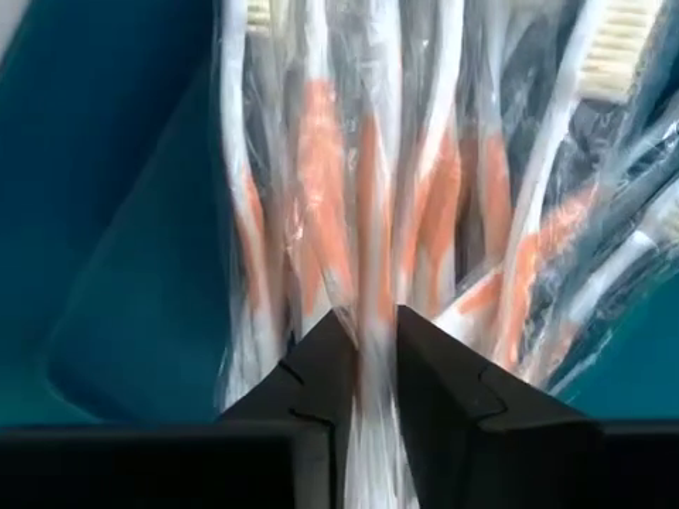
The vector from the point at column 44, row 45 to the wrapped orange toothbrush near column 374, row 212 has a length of 8 centimeters.
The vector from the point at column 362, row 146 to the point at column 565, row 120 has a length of 5 centimeters.
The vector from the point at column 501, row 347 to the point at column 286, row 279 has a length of 6 centimeters.
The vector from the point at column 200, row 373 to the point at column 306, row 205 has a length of 9 centimeters.
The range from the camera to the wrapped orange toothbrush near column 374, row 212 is 11 centimeters.
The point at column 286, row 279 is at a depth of 13 centimeters.
